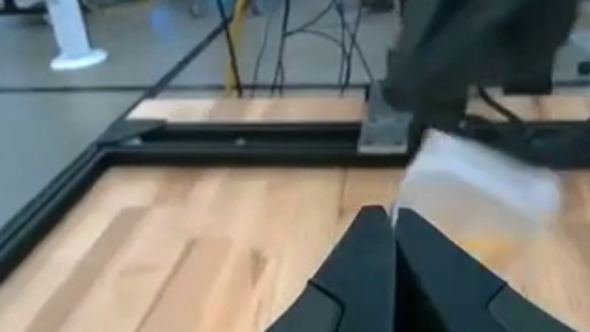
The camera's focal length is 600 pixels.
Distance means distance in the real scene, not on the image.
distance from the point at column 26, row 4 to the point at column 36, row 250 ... 12.7 ft.
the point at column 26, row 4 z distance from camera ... 12.9 ft.
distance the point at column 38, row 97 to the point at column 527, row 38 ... 10.0 ft.
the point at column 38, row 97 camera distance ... 9.7 ft.
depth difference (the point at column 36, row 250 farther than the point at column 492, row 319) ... 1.6 ft.
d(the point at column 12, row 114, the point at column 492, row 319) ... 10.0 ft.
